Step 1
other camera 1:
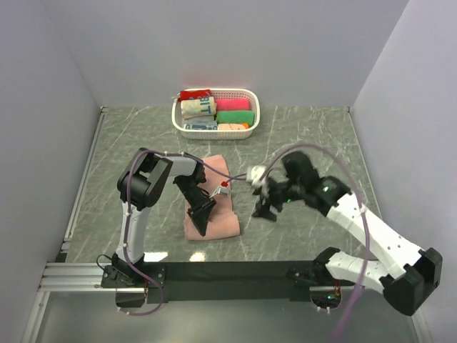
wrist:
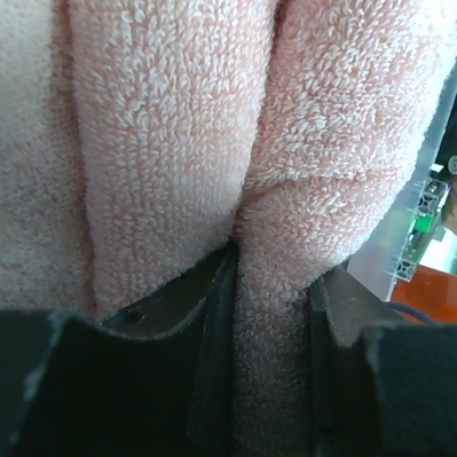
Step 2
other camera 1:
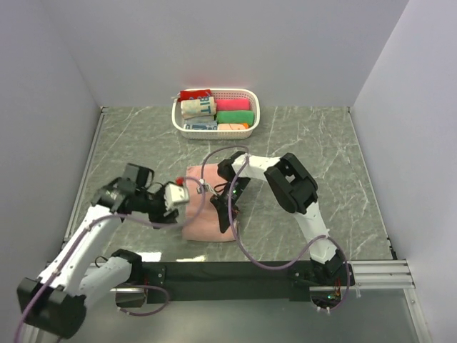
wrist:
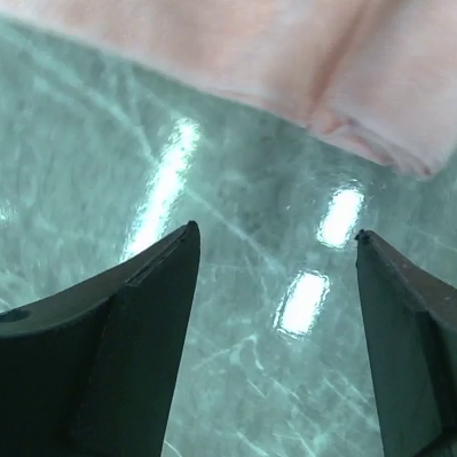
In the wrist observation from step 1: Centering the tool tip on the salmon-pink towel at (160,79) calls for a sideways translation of 0.7 inches left.
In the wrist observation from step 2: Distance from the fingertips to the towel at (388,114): 3.6 inches.
